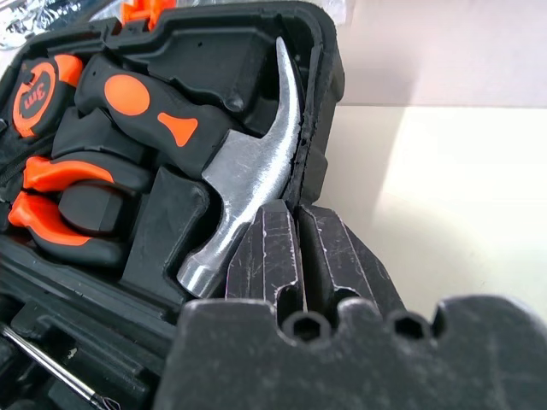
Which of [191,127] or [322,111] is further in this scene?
[191,127]

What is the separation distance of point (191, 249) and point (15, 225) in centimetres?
10.9

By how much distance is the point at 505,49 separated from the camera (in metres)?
0.165

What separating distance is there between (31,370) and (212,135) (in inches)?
5.19

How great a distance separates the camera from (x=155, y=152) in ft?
0.504

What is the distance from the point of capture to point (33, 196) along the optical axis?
0.553ft

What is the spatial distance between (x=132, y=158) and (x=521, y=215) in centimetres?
17.1

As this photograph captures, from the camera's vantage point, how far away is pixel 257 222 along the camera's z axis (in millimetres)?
85

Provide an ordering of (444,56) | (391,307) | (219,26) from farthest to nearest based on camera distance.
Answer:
(444,56)
(219,26)
(391,307)

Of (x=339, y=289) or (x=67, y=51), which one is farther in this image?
(x=67, y=51)

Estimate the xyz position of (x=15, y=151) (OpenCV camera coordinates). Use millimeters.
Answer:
(-157, -30, 208)

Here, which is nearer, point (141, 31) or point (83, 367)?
point (83, 367)

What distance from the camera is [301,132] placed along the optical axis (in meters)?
0.116

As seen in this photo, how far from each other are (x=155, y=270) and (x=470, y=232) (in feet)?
0.400

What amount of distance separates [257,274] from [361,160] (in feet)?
0.370

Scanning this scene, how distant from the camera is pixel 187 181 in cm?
13.3

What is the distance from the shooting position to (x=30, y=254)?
0.499 feet

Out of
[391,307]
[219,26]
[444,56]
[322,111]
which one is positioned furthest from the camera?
[444,56]

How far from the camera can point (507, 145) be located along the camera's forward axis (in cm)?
14.2

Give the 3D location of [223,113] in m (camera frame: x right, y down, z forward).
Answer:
(-0.019, -0.035, 0.136)

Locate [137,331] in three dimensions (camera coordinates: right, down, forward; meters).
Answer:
(-0.047, 0.047, 0.120)

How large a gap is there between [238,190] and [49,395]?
118mm

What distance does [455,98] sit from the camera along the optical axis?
16.2 cm
